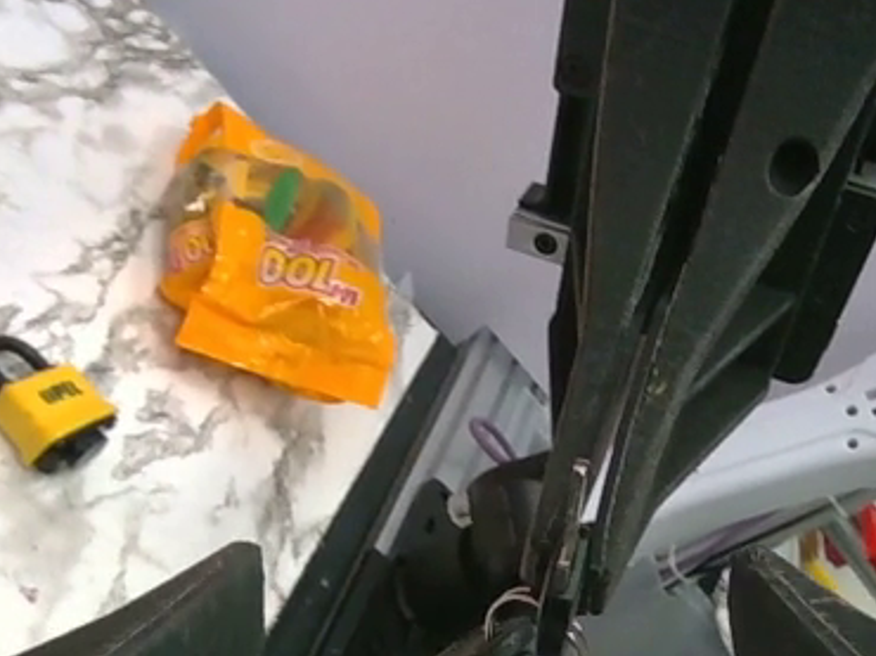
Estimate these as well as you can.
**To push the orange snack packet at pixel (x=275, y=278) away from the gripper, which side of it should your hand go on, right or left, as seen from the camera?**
right

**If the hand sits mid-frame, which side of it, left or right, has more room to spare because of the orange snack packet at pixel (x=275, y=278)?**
right

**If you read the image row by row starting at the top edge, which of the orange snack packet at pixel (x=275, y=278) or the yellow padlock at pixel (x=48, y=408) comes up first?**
the orange snack packet

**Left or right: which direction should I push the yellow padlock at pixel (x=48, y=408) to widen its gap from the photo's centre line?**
left

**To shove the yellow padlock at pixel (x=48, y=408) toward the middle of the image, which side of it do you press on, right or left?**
left

